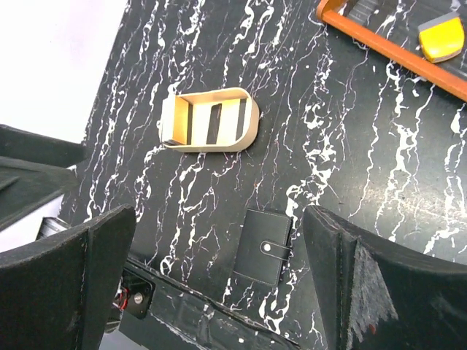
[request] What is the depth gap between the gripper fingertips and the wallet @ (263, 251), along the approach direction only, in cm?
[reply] about 10.3 centimeters
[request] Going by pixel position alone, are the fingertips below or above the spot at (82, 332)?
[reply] above
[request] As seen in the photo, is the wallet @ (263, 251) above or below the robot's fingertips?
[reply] below
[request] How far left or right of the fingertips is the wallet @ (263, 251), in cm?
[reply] right: 5.4 centimeters
